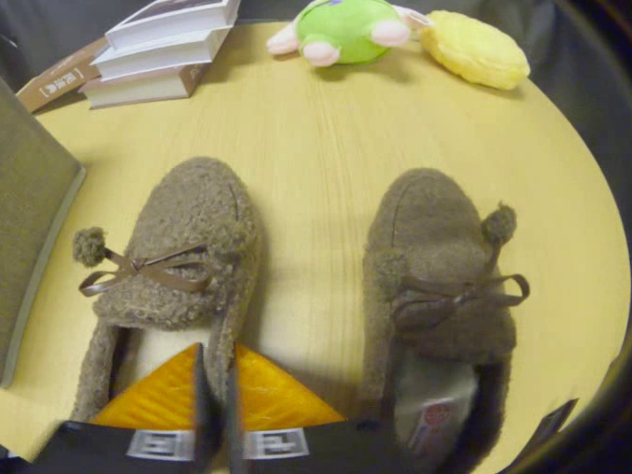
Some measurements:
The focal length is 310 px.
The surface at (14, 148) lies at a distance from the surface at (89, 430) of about twenty-five centimetres.
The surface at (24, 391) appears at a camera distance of thirteen centimetres.
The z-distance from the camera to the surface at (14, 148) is fifteen centimetres.
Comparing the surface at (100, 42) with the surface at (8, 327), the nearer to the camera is the surface at (8, 327).
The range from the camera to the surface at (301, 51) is thirty centimetres.
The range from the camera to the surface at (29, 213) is eighteen centimetres.
